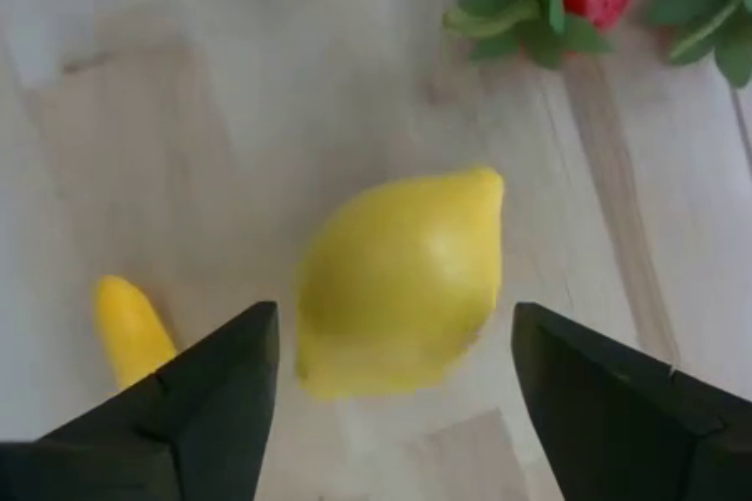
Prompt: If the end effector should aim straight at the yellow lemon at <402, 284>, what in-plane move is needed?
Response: 0cm left / 1cm up

